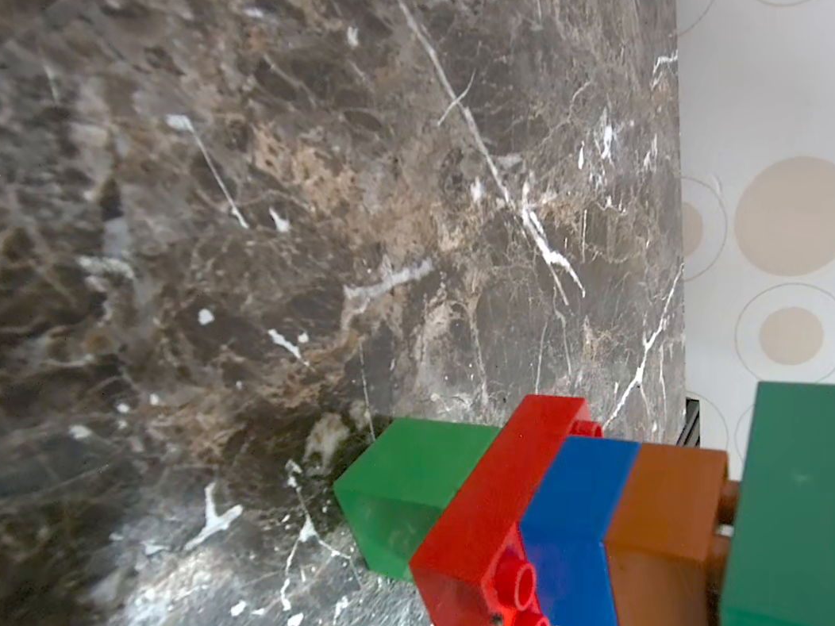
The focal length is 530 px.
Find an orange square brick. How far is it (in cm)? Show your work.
Position in the image: (667, 551)
Edges: (607, 551), (720, 562)
Span in pixels = √((720 − 607)² + (562 − 551)²) = 114 px
True span ≈ 2.1 cm
Depth = focal length × true span ÷ span in pixels = 530 × 2.1 ÷ 114 = 9.8 cm
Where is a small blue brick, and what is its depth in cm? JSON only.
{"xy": [571, 512], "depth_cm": 11.5}
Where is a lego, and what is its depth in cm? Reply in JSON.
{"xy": [397, 489], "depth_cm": 13.9}
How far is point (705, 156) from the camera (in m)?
0.544
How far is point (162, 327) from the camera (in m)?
0.107
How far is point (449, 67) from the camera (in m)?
0.187
